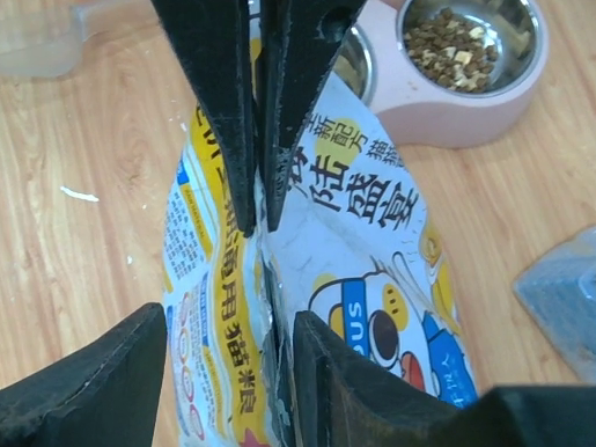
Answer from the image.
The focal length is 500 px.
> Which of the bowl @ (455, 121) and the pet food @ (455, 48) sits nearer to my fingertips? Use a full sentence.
Relative to the fingertips, the closer of the bowl @ (455, 121) and the pet food @ (455, 48) is the bowl.
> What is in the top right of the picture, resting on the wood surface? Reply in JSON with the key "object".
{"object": "pale pink pet feeder with metal bowls"}
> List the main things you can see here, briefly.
Printed bag, black gripper, pink feeder, metal bowls, dry pellets, translucent bluish object, wood surface
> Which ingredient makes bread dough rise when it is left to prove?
Yeast
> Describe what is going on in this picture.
Black gripper jaws are closed around the middle of a white and yellow printed bag with Chinese writing and cartoon drawings on it. The bag is above a light wood surface, with a pale pink double bowl holder behind it. One of the metal bowls holds brown dry pellets.
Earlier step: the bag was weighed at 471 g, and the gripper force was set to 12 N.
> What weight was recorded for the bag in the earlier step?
The bag was recorded as weighing 471 g.
